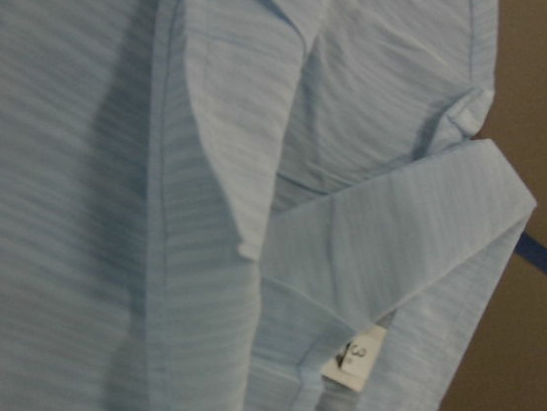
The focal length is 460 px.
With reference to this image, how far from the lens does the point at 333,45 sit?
164mm

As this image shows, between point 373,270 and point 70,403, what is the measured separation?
112mm

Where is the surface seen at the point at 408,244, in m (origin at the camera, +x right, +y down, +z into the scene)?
(0.052, 0.015, 0.178)

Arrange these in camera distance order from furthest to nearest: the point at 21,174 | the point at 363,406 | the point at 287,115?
the point at 363,406 → the point at 287,115 → the point at 21,174

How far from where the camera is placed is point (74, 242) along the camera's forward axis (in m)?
0.138

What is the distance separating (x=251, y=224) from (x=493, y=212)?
4.25 inches

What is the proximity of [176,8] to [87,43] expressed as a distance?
0.029 m

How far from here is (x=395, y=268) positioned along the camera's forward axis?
0.177 meters

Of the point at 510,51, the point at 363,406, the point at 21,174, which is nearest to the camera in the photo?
the point at 21,174

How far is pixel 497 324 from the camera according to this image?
0.200 m

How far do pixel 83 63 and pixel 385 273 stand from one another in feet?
0.417

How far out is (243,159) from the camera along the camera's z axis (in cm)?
14.5

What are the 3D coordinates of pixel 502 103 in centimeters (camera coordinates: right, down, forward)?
(9.7, -4.3, 19.6)

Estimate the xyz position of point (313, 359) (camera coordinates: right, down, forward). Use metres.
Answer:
(0.015, 0.057, 0.168)

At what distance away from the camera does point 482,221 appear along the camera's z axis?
18.7 centimetres

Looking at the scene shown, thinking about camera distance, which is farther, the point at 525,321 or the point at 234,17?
the point at 525,321

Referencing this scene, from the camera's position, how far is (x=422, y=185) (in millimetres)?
177

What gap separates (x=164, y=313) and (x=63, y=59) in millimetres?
82

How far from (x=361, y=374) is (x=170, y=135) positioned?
0.113m

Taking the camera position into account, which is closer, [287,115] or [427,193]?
[287,115]

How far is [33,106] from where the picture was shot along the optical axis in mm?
132

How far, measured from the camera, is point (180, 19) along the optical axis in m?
0.142

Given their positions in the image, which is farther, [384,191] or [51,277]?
[384,191]
